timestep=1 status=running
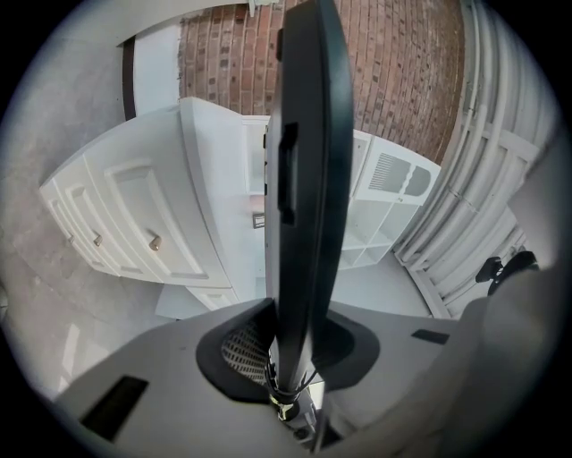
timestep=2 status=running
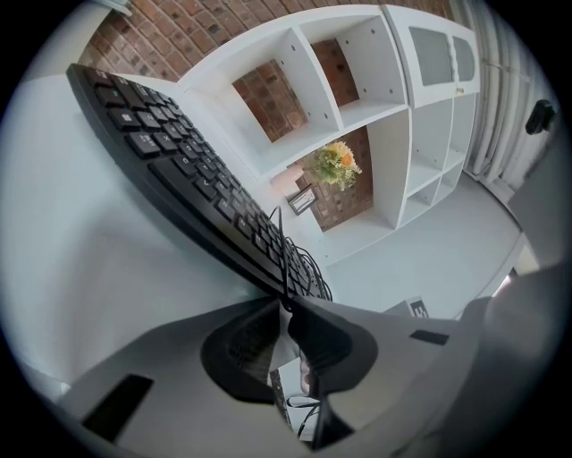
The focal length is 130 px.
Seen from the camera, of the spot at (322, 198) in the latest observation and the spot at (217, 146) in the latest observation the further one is the spot at (322, 198) in the latest observation.
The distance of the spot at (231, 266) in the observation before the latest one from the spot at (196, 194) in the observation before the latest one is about 0.198 m.
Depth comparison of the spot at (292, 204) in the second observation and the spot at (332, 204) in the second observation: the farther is the spot at (332, 204) in the second observation.
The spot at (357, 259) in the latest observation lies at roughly 0.760 m from the camera.
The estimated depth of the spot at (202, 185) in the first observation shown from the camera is 0.161 m.
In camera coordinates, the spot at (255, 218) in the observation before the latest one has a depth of 0.849 m.
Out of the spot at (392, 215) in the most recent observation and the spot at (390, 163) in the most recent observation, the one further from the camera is the spot at (392, 215) in the most recent observation.
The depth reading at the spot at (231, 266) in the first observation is 0.301 m.
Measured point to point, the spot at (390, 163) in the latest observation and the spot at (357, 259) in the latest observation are 0.564 m apart.
